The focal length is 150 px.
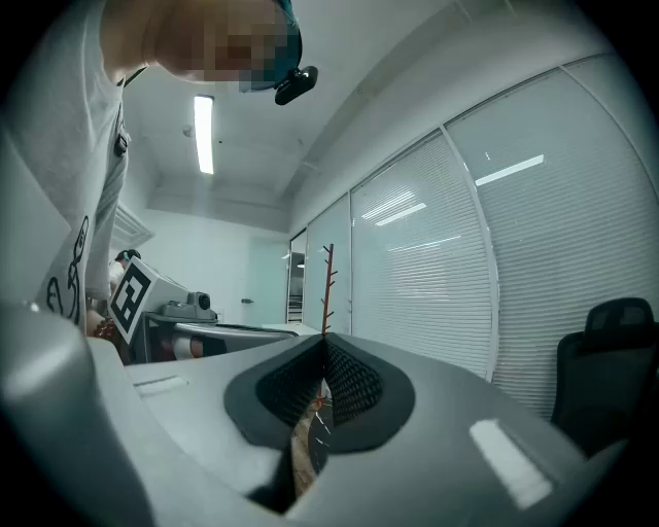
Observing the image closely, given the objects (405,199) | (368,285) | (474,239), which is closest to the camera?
(474,239)

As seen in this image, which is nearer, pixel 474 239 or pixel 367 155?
pixel 474 239

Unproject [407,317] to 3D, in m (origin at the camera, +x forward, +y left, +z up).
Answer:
(1.040, -0.571, -0.419)

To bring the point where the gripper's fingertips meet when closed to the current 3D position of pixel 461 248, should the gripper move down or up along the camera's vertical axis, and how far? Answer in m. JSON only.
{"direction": "up", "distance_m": 0.130}

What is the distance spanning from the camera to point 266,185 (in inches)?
130.31

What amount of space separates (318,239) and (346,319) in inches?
51.81

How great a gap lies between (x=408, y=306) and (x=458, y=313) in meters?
0.358

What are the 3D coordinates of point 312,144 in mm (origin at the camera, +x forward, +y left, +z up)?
(2311, 296, 2005)

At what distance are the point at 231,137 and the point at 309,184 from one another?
1.711 meters

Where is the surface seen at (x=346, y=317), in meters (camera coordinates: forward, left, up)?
(1.571, -0.176, -0.596)

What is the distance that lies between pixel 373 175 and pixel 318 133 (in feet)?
4.579

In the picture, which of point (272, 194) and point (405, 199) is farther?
point (272, 194)

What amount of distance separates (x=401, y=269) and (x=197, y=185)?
425.1 centimetres

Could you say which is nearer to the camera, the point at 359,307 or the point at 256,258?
the point at 359,307

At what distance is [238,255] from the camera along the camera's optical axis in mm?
3060

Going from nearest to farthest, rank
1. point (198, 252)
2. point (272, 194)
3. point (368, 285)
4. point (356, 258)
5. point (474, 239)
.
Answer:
point (474, 239)
point (368, 285)
point (356, 258)
point (198, 252)
point (272, 194)

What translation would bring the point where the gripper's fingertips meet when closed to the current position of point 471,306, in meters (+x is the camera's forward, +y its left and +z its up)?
(0.596, -0.830, -0.212)

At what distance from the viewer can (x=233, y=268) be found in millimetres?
2968

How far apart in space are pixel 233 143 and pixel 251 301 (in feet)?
10.072

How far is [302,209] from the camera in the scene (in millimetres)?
3168

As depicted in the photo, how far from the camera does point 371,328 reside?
130.3 centimetres

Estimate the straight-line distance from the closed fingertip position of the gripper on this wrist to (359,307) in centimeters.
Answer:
144.6

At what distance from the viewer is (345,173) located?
6.491 feet

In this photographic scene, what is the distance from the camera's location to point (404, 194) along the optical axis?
1222 mm

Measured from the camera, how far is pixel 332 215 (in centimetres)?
215.6

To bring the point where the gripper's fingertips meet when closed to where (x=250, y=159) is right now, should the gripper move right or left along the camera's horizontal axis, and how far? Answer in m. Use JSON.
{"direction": "left", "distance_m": 1.518}

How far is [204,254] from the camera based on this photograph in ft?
8.818
